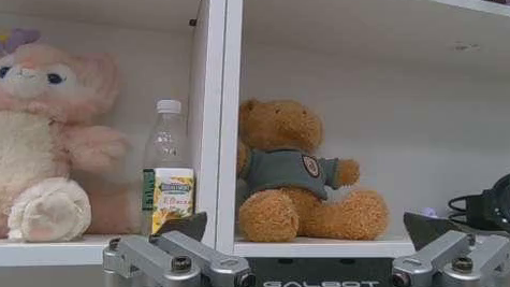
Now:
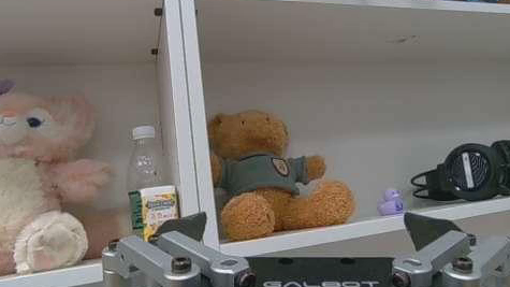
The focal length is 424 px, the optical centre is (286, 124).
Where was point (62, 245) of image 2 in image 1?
[62, 217]
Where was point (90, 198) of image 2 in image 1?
[102, 168]
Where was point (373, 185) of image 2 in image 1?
[405, 200]
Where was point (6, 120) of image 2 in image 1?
[26, 72]
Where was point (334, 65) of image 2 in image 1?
[382, 64]
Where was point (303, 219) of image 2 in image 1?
[328, 228]
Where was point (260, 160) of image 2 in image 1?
[290, 156]
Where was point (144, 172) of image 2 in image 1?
[163, 150]
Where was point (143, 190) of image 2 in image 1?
[158, 170]
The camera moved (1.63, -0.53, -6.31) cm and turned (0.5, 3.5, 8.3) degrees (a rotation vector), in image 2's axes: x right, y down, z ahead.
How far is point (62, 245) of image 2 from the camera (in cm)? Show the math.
Match in image 1: (62, 217)
Lens distortion: small
With the camera's turn undone = (62, 217) rotated by (-0.5, -3.5, -8.3) degrees = (44, 259)
Disparity in x = 44 - 62 = -18 px
Pixels from centre = 44 - 286 = -242 px
Depth = (focal length * move right - pixels from centre * move ahead) / disparity = (424 * 1.63 - (-242) * (-6.31)) / (-18) = (691.12 - 1527.02) / (-18) = -835.9 / (-18) = 46.4 cm
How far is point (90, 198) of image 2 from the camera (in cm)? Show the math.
Match in image 1: (102, 168)
Lens distortion: small
With the camera's turn undone = (102, 168) rotated by (-0.5, -3.5, -8.3) degrees = (79, 202)
Disparity in x = 79 - 90 = -11 px
Pixels from centre = 79 - 286 = -207 px
Depth = (focal length * move right - pixels from centre * move ahead) / disparity = (424 * 1.63 - (-207) * (-6.31)) / (-11) = (691.12 - 1306.17) / (-11) = -615.05 / (-11) = 55.9 cm
